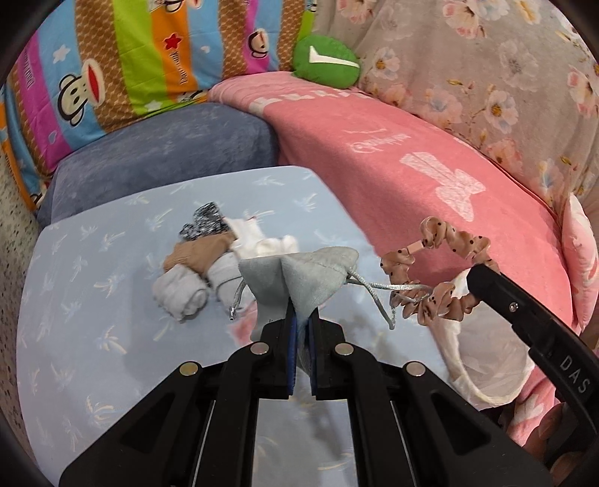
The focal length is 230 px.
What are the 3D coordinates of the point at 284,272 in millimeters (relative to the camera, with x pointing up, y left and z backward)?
(-14, 10, -115)

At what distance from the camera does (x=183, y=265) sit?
0.238 m

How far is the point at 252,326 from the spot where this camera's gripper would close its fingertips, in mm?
134

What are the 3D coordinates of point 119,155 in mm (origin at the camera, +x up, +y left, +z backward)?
(247, 507, -441)

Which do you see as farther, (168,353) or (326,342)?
(168,353)

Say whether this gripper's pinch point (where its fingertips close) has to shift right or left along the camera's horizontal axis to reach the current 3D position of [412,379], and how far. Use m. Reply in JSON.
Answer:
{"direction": "right", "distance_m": 0.034}

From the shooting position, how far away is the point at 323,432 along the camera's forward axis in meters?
0.176

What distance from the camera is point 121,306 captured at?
0.218 metres

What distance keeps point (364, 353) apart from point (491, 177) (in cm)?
83.9

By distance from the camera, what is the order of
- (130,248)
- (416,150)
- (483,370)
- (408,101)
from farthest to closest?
(408,101)
(416,150)
(483,370)
(130,248)

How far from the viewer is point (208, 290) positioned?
25.9 centimetres

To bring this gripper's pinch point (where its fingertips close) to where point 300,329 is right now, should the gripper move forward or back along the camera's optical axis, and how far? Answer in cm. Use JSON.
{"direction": "back", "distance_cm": 3.0}

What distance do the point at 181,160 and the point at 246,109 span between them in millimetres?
315

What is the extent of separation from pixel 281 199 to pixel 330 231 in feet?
0.331

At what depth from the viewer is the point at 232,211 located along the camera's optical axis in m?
0.349

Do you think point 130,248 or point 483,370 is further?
point 483,370

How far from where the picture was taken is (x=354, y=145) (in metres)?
0.483

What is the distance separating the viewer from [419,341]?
0.829ft

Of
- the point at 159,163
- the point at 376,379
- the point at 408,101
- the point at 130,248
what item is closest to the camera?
the point at 376,379

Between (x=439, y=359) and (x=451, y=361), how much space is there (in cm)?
1.8

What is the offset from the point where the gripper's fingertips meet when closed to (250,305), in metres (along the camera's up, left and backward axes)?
(-0.034, 0.062, -0.123)

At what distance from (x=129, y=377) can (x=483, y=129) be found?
1224 millimetres

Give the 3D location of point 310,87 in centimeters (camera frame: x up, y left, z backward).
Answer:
(65.3, -2.2, -79.4)

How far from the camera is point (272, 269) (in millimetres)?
121

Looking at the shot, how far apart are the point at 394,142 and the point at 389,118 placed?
0.239 m

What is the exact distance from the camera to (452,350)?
0.229m

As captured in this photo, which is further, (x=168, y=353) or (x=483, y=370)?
(x=483, y=370)
